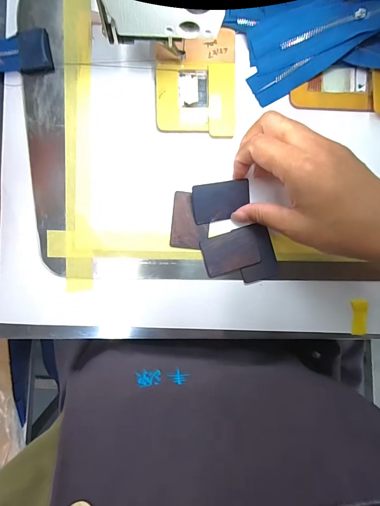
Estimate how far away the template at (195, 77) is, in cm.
26.3
